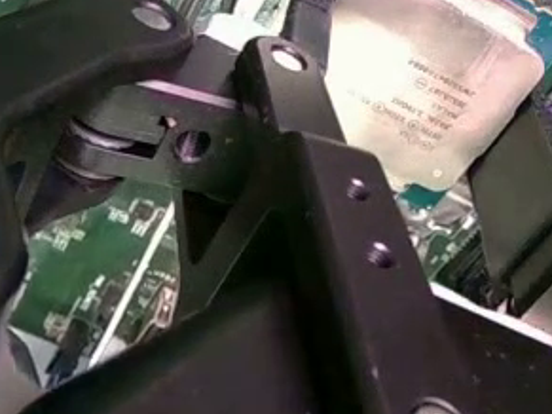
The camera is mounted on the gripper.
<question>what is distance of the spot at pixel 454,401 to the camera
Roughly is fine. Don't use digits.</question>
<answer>seven centimetres</answer>
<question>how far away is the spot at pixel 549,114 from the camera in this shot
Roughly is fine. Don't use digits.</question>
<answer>fourteen centimetres</answer>
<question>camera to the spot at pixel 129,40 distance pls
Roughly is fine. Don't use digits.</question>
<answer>ten centimetres</answer>
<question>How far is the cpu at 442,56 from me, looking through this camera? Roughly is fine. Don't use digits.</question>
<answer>fourteen centimetres</answer>
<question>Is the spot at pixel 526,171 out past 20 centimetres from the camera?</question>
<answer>no</answer>
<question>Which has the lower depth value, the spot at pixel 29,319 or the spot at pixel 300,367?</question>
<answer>the spot at pixel 300,367</answer>
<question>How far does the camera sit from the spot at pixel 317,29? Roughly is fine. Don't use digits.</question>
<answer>thirteen centimetres</answer>
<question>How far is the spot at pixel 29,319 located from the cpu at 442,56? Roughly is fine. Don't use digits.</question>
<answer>fifteen centimetres</answer>
